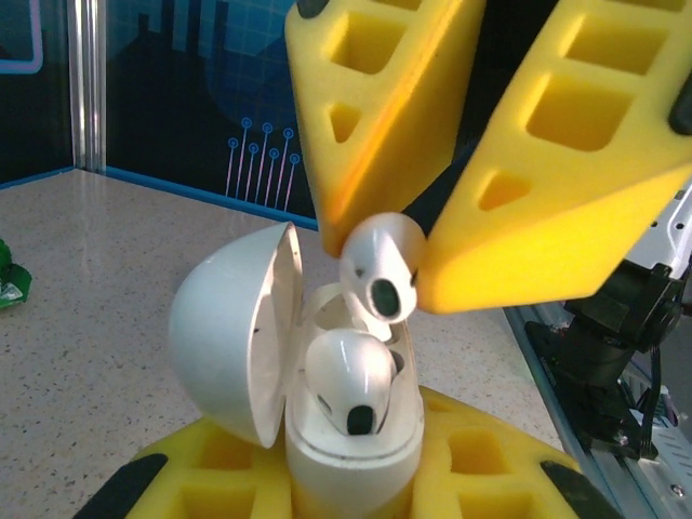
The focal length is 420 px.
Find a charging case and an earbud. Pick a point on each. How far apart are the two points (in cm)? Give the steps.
Charging case: at (241, 329), depth ~ 5.7 cm
Earbud: at (351, 368), depth ~ 5.5 cm
Offset in the image plane ~ 1.6 cm
Depth offset = 5.7 - 5.5 = 0.2 cm
Straight-line distance = sqrt(offset in the image plane**2 + depth offset**2) = sqrt(1.6**2 + 0.2**2) = 1.6 cm
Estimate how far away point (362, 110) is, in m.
0.062
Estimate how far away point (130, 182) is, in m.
0.756
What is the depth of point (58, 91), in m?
0.665
